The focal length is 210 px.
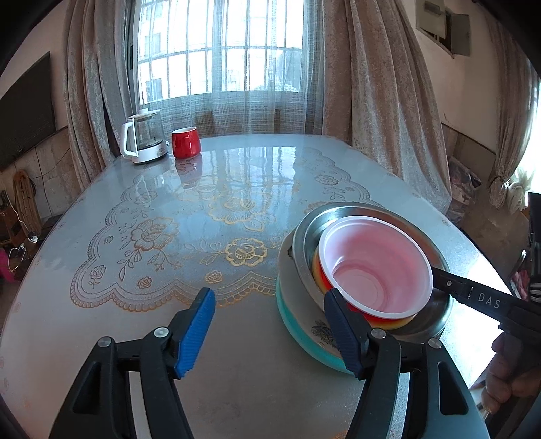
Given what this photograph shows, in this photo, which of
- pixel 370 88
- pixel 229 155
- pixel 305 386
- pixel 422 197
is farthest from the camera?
pixel 370 88

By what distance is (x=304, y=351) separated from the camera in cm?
17.4

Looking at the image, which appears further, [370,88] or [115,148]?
[115,148]

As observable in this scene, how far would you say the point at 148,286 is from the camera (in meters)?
0.223

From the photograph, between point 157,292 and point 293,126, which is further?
point 293,126

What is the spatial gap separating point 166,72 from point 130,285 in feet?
4.197

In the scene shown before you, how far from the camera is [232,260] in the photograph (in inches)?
10.43

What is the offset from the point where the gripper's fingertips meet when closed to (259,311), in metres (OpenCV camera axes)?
(-0.010, 0.046, 0.079)

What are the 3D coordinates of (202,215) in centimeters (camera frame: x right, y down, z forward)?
(-11.5, -3.4, 34.2)

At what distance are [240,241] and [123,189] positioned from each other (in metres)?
0.382

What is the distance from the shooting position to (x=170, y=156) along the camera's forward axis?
1.985ft

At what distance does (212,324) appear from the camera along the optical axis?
19.4 cm

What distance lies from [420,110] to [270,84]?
88.9 cm

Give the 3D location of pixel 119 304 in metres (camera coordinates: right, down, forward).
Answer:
(-0.185, 0.085, 0.196)

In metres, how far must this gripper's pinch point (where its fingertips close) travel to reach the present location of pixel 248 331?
0.089

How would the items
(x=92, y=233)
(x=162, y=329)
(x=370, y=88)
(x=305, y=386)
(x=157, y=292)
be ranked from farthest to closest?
1. (x=370, y=88)
2. (x=92, y=233)
3. (x=157, y=292)
4. (x=305, y=386)
5. (x=162, y=329)

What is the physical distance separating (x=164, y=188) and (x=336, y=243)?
398 mm

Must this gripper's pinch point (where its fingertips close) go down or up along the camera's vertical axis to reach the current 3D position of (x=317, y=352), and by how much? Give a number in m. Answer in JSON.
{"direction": "down", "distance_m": 0.069}

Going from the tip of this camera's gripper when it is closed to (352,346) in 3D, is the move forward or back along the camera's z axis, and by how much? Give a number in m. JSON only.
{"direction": "back", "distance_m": 0.060}

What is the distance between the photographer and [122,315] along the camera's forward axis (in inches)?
7.31

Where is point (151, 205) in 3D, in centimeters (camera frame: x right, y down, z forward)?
(-23.6, -6.0, 36.7)

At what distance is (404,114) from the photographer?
2.703 feet

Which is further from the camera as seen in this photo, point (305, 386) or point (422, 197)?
point (422, 197)

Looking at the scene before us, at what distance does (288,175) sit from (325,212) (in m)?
0.289

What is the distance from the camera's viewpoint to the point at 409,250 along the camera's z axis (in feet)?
0.591

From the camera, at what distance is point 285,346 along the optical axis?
7.06 inches

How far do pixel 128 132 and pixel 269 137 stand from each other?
1.724 feet
